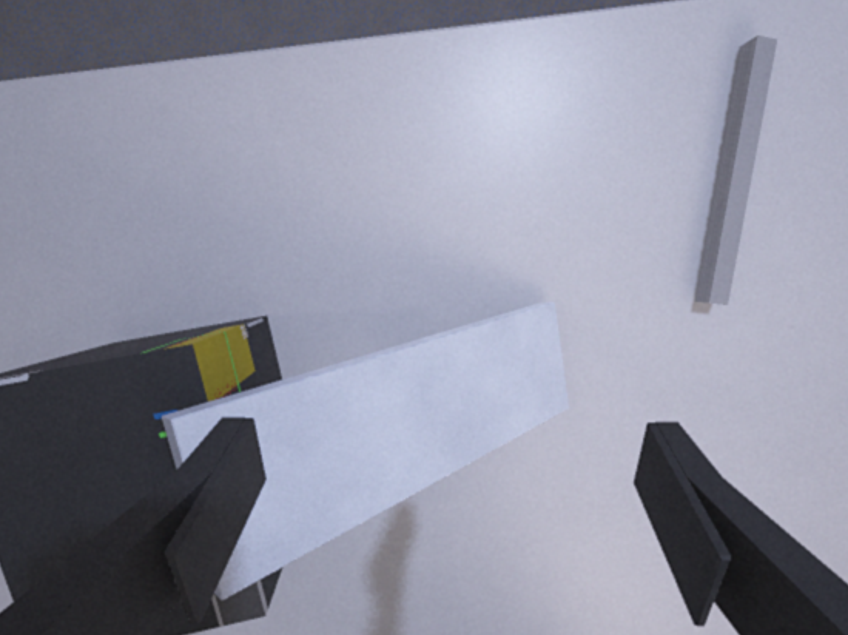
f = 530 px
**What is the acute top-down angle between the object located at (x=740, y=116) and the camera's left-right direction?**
84°

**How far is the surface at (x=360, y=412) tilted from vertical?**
53°

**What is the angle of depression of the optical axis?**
84°

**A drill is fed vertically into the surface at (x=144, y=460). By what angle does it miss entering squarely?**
0°

